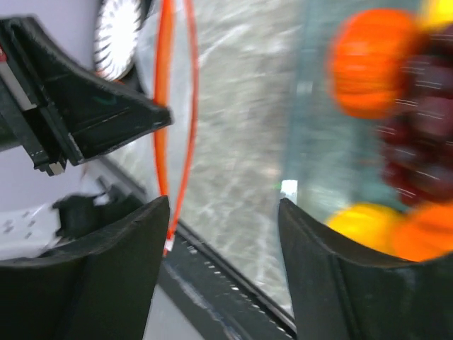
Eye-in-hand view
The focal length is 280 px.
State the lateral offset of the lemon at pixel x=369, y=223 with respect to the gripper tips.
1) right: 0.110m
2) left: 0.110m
1

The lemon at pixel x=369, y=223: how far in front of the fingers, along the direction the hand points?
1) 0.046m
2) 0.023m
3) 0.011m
2

